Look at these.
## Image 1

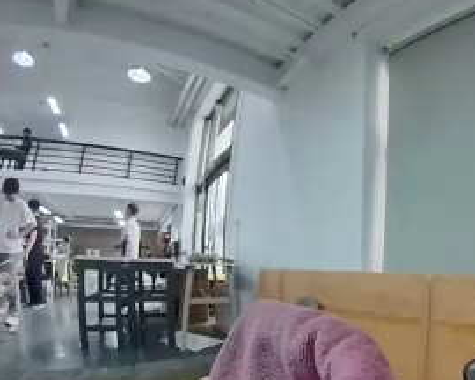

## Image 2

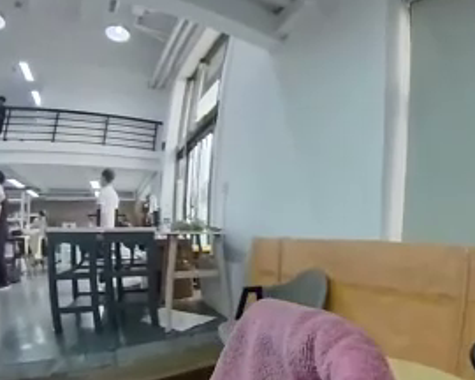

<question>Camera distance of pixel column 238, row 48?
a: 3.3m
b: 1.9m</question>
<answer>a</answer>
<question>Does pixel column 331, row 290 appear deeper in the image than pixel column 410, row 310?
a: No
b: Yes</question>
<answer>b</answer>
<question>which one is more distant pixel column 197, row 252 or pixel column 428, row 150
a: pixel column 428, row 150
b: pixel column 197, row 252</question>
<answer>b</answer>
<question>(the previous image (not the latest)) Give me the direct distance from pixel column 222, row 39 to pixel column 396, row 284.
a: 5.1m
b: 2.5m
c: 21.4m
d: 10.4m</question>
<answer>b</answer>
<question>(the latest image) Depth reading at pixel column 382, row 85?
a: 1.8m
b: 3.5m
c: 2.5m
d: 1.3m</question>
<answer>d</answer>
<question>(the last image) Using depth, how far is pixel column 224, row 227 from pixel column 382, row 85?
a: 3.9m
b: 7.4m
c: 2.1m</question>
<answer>c</answer>
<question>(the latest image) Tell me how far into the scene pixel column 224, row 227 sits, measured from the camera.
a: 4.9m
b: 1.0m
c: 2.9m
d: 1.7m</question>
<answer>c</answer>
